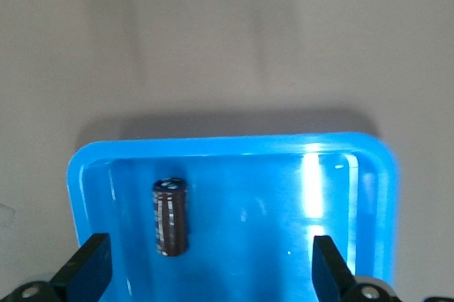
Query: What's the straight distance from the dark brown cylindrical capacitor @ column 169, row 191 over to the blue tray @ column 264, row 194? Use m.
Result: I'd say 0.083 m.
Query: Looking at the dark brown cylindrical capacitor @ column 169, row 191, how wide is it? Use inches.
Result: roughly 1.0 in
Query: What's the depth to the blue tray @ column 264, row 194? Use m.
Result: The camera is 0.300 m from the blue tray @ column 264, row 194.
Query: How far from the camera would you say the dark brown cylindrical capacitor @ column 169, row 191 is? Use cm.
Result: Roughly 28.0 cm.
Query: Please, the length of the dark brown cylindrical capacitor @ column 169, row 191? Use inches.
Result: 2.6 in end to end.
